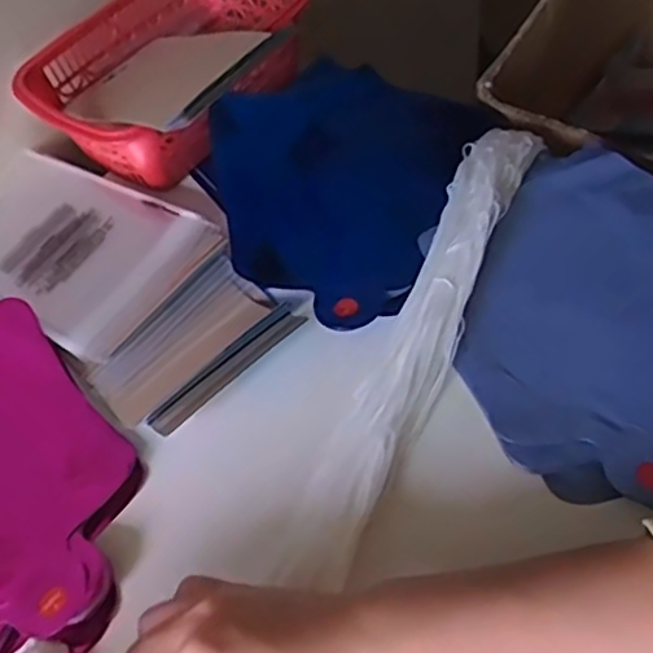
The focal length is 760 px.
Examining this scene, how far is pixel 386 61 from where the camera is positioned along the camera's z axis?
3.978 ft

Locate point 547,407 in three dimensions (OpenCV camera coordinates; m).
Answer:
(0.132, 0.048, 0.446)

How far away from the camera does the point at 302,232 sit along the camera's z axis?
523 millimetres

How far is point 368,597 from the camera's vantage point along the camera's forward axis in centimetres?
34.2

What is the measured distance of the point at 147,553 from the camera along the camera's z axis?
1.402ft

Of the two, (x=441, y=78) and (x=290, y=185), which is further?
(x=441, y=78)

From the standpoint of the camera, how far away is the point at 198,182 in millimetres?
592

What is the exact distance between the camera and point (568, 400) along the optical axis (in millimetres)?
447

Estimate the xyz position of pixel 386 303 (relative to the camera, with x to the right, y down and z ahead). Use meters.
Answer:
(0.040, -0.015, 0.495)

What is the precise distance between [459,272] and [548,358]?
0.256 ft

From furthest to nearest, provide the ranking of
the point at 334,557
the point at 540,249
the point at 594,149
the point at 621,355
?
the point at 594,149
the point at 540,249
the point at 621,355
the point at 334,557

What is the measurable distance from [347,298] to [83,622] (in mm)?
243

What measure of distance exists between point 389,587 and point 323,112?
380mm

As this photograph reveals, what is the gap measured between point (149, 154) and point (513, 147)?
269 mm

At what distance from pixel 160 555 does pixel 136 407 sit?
0.313ft

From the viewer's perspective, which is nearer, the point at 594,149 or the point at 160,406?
the point at 160,406

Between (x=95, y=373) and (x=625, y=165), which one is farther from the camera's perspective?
(x=625, y=165)

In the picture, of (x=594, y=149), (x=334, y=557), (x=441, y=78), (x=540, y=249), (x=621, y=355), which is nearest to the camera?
(x=334, y=557)

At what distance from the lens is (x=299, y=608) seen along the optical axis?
0.342m

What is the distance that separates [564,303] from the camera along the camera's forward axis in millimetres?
490

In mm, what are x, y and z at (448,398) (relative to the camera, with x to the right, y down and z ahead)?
(80, 47, 493)

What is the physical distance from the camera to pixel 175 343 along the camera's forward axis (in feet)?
1.639

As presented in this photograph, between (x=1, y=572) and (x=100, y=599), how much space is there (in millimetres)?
63
